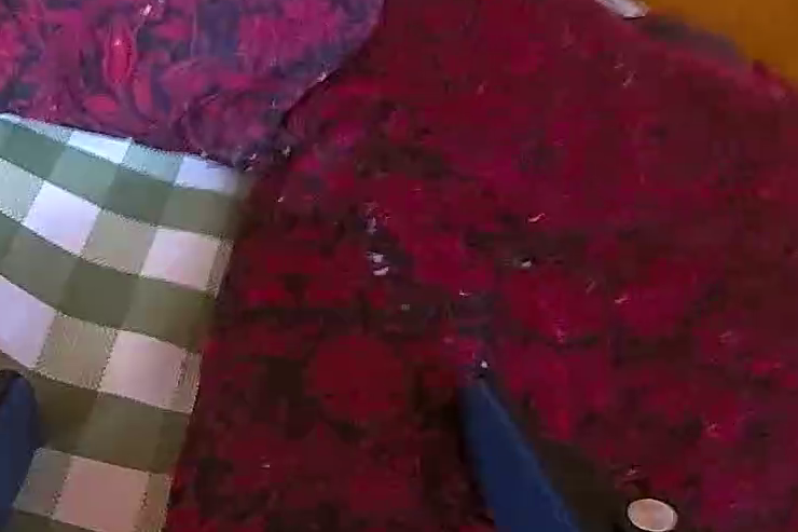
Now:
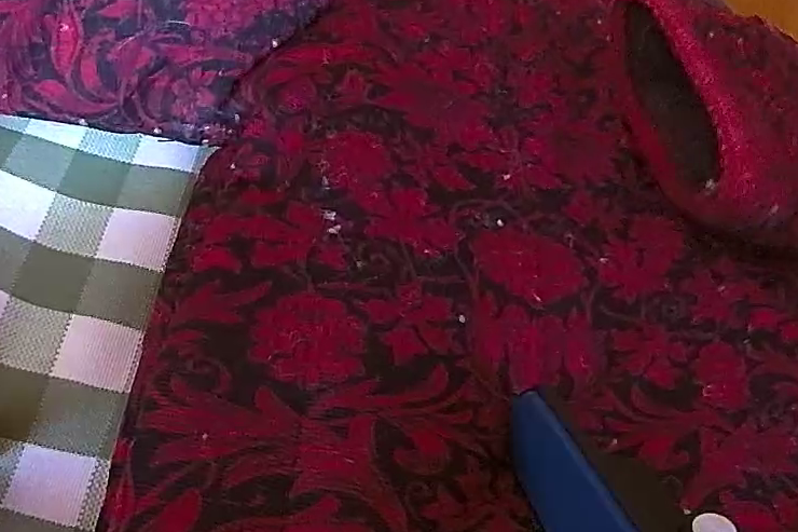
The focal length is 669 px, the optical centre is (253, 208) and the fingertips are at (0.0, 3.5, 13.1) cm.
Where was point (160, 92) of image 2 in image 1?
[211, 117]
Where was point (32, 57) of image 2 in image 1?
[84, 71]
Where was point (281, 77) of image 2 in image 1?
[329, 112]
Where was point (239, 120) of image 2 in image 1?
[289, 152]
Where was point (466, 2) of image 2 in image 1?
[501, 43]
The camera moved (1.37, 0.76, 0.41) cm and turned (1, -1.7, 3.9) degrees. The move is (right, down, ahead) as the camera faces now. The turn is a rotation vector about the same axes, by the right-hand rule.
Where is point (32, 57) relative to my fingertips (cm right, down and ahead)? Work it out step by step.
Same point in image 1: (84, 71)
Lens distortion: too large to triangulate
Depth by eye ≈ 15.6 cm
Right of the camera ≈ -5.4 cm
Down from the camera ≈ -3.7 cm
From the fingertips = (right, down, depth) − fingertips = (-5.4, -3.7, 15.6) − (0.0, 3.5, 13.1) = (-5.4, -7.2, 2.5) cm
Between the fingers? no
